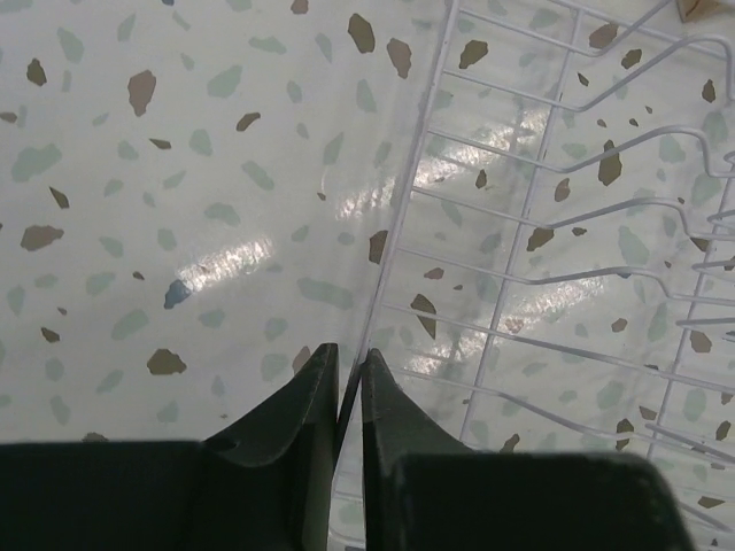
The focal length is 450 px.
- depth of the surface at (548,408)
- About 266 mm from the camera.
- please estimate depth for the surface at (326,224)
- About 241 mm from the camera.
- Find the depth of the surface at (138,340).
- Close to 235 mm.
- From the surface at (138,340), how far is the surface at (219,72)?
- The distance is about 145 mm.
